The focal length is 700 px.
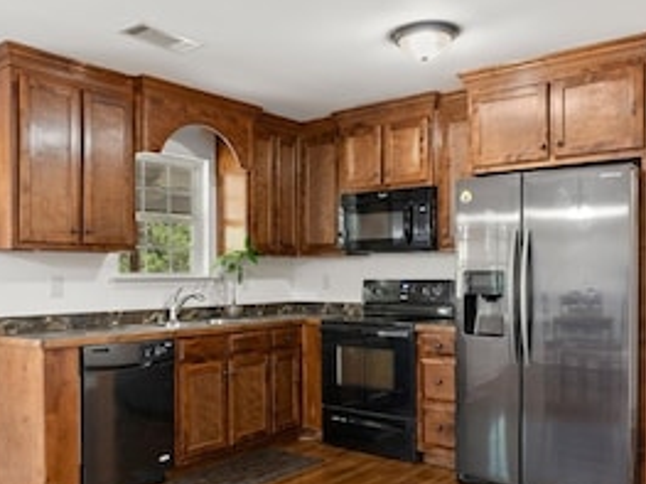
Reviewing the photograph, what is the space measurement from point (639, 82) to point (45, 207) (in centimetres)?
322

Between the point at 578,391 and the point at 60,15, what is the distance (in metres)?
3.21

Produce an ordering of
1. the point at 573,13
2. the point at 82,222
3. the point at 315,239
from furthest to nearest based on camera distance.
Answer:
the point at 315,239
the point at 82,222
the point at 573,13

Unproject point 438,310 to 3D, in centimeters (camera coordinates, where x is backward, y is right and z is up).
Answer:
(-506, 82, -51)

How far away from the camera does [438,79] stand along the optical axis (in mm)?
4589

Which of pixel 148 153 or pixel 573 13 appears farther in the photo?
pixel 148 153

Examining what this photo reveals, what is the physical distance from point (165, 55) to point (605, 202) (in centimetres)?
249

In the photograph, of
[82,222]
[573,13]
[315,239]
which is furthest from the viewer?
[315,239]

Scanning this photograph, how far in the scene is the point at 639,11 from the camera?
11.0 feet

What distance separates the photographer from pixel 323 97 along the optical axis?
196 inches

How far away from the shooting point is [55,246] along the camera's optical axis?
3.87 m

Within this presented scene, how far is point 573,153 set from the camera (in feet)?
12.7

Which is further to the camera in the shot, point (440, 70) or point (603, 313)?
point (440, 70)

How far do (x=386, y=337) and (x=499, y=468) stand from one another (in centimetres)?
110

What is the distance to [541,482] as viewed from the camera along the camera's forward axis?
150 inches

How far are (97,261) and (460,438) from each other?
2.52 m

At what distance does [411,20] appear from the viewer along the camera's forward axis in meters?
3.44

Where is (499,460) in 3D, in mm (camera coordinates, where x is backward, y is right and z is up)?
(-3956, 994, -1250)

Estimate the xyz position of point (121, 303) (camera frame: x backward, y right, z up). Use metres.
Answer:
(-4.57, -1.36, -0.42)

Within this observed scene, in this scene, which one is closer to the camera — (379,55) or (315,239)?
(379,55)

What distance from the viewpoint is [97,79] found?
4070mm

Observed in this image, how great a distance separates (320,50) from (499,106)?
1.11m

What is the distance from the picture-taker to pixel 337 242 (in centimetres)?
544
